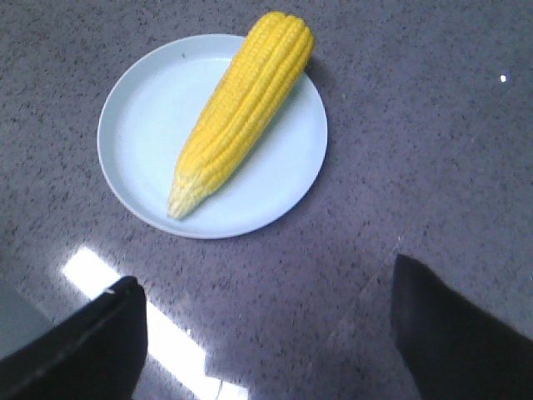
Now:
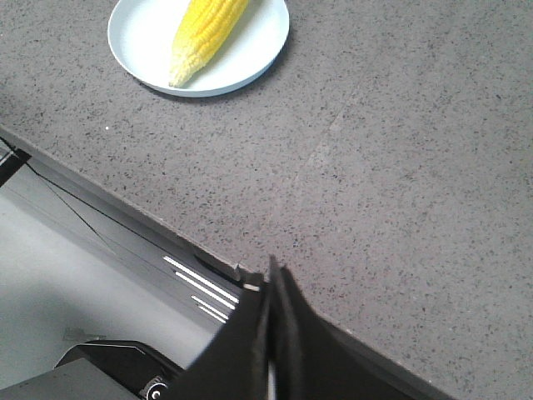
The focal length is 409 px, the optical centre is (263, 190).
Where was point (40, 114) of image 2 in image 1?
[11, 232]
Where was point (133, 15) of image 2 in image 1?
[135, 97]
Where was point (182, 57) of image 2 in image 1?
[186, 190]
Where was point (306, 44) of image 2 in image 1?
[345, 163]
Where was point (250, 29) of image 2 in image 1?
[277, 134]
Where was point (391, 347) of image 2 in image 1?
out of view
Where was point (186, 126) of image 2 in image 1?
[183, 270]
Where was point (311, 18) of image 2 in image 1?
[356, 125]
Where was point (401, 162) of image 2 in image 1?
hidden
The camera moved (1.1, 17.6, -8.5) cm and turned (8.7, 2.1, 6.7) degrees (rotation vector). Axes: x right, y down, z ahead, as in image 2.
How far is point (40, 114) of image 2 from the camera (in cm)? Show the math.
Same point in image 1: (11, 232)
Lens distortion: small
Corrected for the turn = (11, 232) rotated by (-8.7, -2.1, -6.7) degrees = (-8, 330)
Shift in y = 330 - 114 = 216 px
Pixels from centre = 330 - 190 = 140 px
Depth = (focal length × move down - pixels from centre × move ahead) / shift = (409 × 17.6 - 140 × (-8.5)) / 216 = (7198.4 - (-1190)) / 216 = 8388.4 / 216 = 38.8 cm
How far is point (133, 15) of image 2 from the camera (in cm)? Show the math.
Same point in image 1: (135, 97)
Lens distortion: small
Corrected for the turn = (135, 97) rotated by (-8.7, -2.1, -6.7) degrees = (115, 176)
Shift in y = 176 - 15 = 161 px
Pixels from centre = 176 - 190 = -14 px
Depth = (focal length × move down - pixels from centre × move ahead) / shift = (409 × 17.6 - (-14) × (-8.5)) / 161 = (7198.4 - 119) / 161 = 7079.4 / 161 = 44.0 cm
